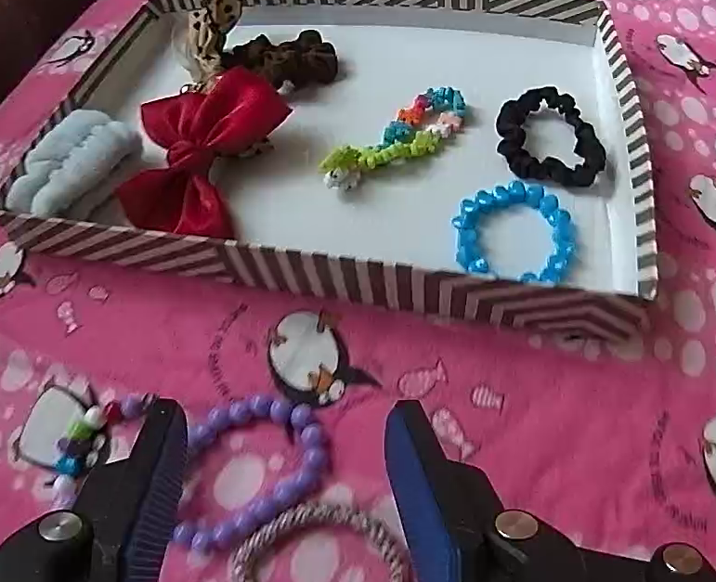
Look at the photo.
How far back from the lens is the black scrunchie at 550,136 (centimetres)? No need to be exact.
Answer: The estimated depth of the black scrunchie at 550,136 from the camera is 29 cm.
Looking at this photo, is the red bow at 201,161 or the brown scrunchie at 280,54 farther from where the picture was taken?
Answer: Between the brown scrunchie at 280,54 and the red bow at 201,161, the one that lies farther from the camera is the brown scrunchie.
